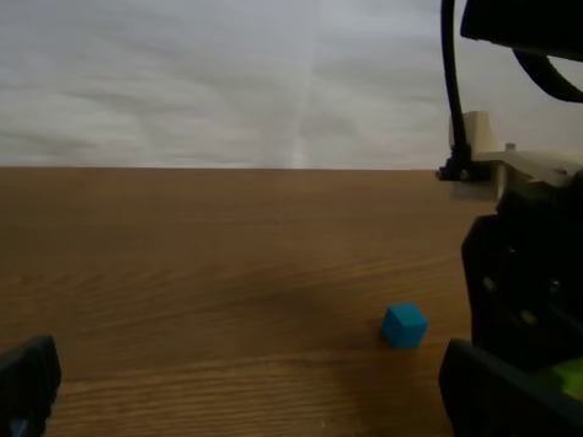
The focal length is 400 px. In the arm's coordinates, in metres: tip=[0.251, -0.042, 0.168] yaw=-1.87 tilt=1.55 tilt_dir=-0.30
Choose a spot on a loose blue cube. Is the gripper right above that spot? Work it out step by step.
Loose blue cube: pixel (405, 325)
Spot straight below the gripper: below the image
Error right in the image ≈ 0.142 m
Error up in the image ≈ 0.194 m
Image right, in the arm's axes = (cos(yaw), sin(yaw)) = (cos(-1.87), sin(-1.87)) = (-0.295, -0.956)
Image up, in the arm's axes = (-sin(yaw), cos(yaw)) = (0.956, -0.295)
Move = error right × image right + error up × image up = 0.142 × (-0.295, -0.956) + 0.194 × (0.956, -0.295) = (0.144, -0.193) m
Target = tip + move = (0.251, -0.042) + (0.144, -0.193) = (0.395, -0.235) m
Distance to move = √(0.144² + (-0.193)²) = 0.241 m
Lined up (within 0.02 m)? 0.241 ≥ 0.02, so no
